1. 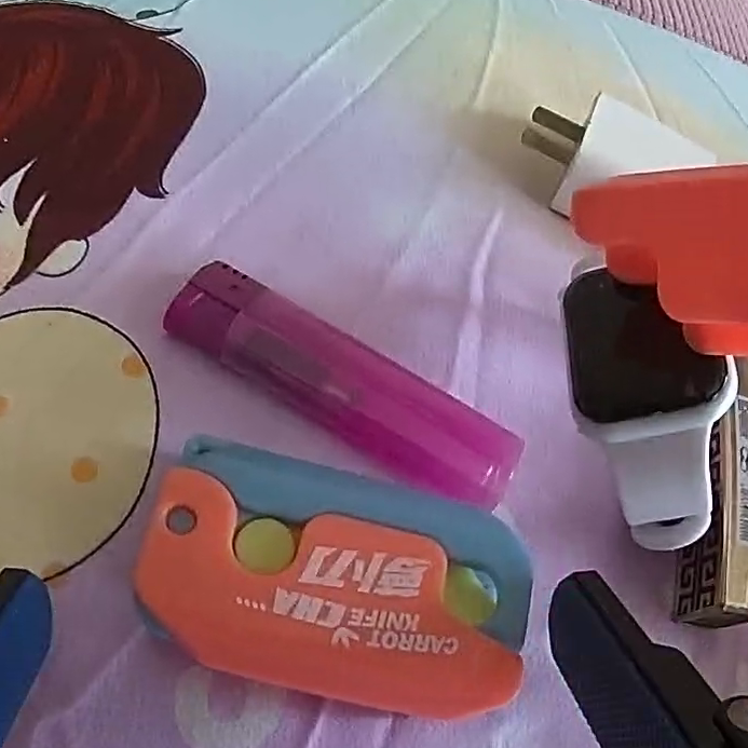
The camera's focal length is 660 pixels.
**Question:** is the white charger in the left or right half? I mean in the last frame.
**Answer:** right

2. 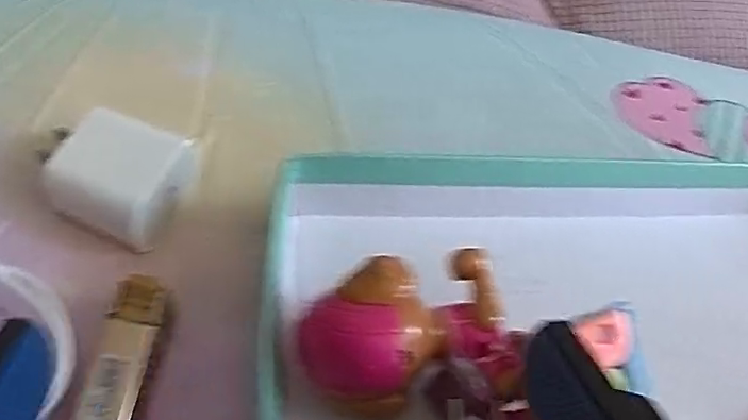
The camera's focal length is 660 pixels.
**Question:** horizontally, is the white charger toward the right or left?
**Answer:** left

